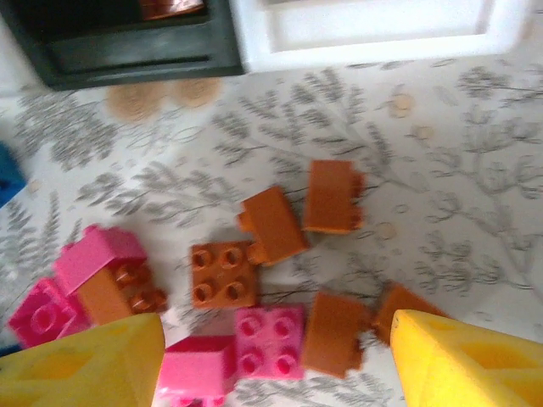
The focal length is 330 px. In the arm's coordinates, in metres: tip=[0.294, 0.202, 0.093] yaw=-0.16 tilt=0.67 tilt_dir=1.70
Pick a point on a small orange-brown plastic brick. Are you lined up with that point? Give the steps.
Small orange-brown plastic brick: pixel (268, 218)
Going straight down, the gripper lands at: (308, 304)
Error right in the image ~ -0.013 m
Error up in the image ~ 0.039 m
Image right, in the arm's axes = (cos(yaw), sin(yaw)) = (cos(-0.16), sin(-0.16)) = (0.987, -0.159)
Image up, in the arm's axes = (-sin(yaw), cos(yaw)) = (0.159, 0.987)
Move = error right * image right + error up * image up = -0.013 * (0.987, -0.159) + 0.039 * (0.159, 0.987) = (-0.007, 0.041) m
Goal = tip + move = (0.294, 0.202) + (-0.007, 0.041) = (0.287, 0.243) m
Distance to move = sqrt((-0.007)**2 + 0.041**2) = 0.042 m
Lined up (within 0.02 m)? 0.042 >= 0.02, so no
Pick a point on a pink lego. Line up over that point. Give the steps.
Pink lego: pixel (268, 334)
Going straight down, the gripper lands at: (308, 304)
Error right in the image ~ -0.017 m
Error up in the image ~ -0.012 m
Image right, in the arm's axes = (cos(yaw), sin(yaw)) = (cos(-0.16), sin(-0.16)) = (0.987, -0.159)
Image up, in the arm's axes = (-sin(yaw), cos(yaw)) = (0.159, 0.987)
Move = error right * image right + error up * image up = -0.017 * (0.987, -0.159) + (-0.012) * (0.159, 0.987) = (-0.019, -0.009) m
Goal = tip + move = (0.294, 0.202) + (-0.019, -0.009) = (0.275, 0.193) m
Distance to move = sqrt((-0.019)**2 + (-0.009)**2) = 0.021 m
Already lined up (within 0.02 m)? 0.021 >= 0.02, so no
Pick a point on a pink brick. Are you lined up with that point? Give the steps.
Pink brick: pixel (114, 246)
Going straight down, the gripper lands at: (308, 304)
Error right in the image ~ -0.096 m
Error up in the image ~ 0.029 m
Image right, in the arm's axes = (cos(yaw), sin(yaw)) = (cos(-0.16), sin(-0.16)) = (0.987, -0.159)
Image up, in the arm's axes = (-sin(yaw), cos(yaw)) = (0.159, 0.987)
Move = error right * image right + error up * image up = -0.096 * (0.987, -0.159) + 0.029 * (0.159, 0.987) = (-0.090, 0.044) m
Goal = tip + move = (0.294, 0.202) + (-0.090, 0.044) = (0.204, 0.246) m
Distance to move = sqrt((-0.090)**2 + 0.044**2) = 0.100 m
Lined up (within 0.02 m)? 0.100 >= 0.02, so no
